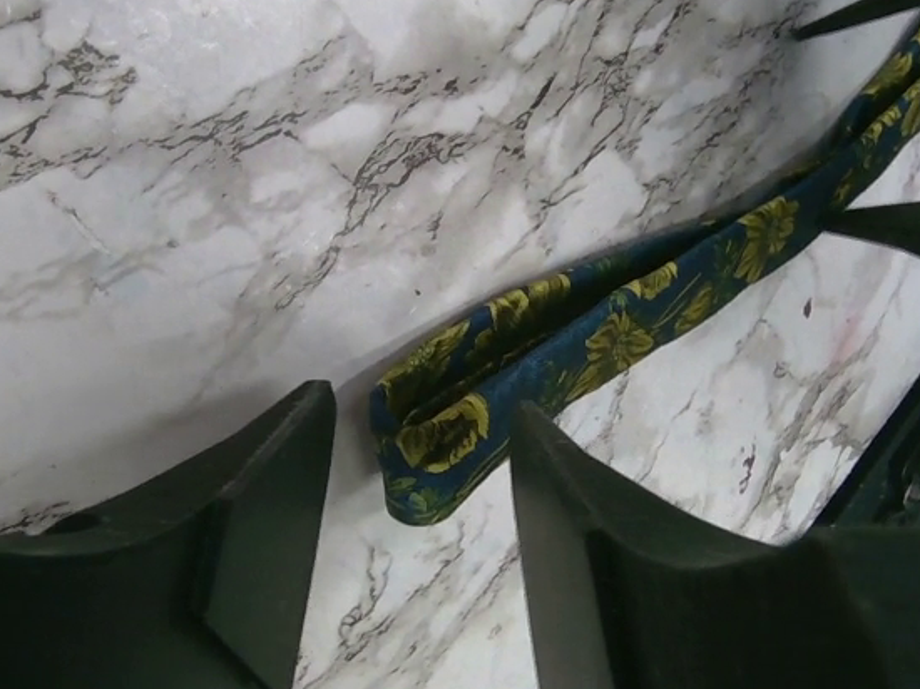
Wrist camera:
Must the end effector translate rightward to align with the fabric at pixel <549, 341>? yep
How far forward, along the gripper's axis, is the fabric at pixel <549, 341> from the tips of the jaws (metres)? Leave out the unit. 0.037
